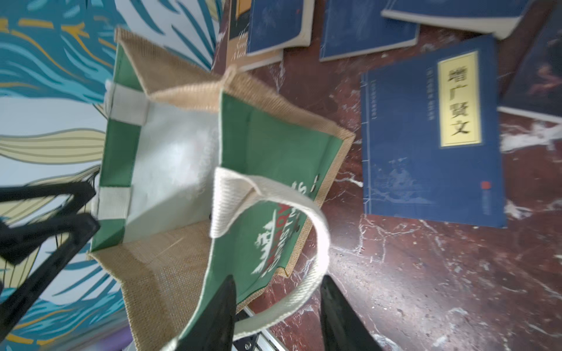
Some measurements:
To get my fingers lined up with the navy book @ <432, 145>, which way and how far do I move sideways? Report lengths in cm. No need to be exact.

Measured sideways from the fingers, the position of the navy book @ <432, 145> is 18 centimeters to the right.

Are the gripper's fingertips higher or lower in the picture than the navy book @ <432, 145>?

In the picture, the gripper's fingertips appear lower than the navy book @ <432, 145>.

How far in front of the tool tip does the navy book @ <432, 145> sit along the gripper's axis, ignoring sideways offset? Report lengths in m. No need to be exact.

Along the tool axis, the navy book @ <432, 145> sits beyond the tool tip by 0.16 meters.

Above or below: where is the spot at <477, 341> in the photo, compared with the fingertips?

In the photo, the spot at <477, 341> is below the fingertips.

